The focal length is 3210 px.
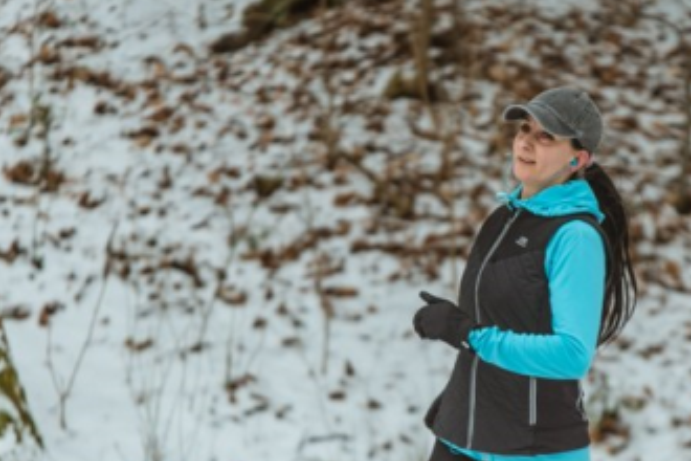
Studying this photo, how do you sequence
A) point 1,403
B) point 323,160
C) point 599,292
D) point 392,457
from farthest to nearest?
1. point 323,160
2. point 392,457
3. point 1,403
4. point 599,292

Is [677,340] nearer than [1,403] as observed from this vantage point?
No

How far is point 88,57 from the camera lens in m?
22.5

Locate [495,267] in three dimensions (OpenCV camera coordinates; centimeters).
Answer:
(40, 10, 858)

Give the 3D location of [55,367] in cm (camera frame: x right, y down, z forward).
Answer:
(-151, 71, 1674)

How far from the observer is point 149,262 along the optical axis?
1861 centimetres

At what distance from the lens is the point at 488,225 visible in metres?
8.80

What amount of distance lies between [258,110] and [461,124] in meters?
1.41

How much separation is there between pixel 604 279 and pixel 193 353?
8.79 m

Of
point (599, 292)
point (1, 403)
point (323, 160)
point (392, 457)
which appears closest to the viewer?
point (599, 292)

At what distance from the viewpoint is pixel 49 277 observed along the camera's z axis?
18.3m

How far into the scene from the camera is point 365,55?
22.2 metres

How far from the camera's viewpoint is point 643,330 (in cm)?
1862

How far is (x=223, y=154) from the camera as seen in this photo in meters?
20.5

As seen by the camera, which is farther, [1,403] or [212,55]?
[212,55]

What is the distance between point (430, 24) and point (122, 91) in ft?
7.58

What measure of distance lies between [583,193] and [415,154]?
39.4 ft

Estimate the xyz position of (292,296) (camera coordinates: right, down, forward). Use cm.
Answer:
(-30, 38, 1835)

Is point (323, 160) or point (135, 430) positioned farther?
point (323, 160)

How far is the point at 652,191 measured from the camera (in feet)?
67.8

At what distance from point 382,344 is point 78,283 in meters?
1.78

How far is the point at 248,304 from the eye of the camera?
59.5ft

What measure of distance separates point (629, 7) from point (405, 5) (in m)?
1.87
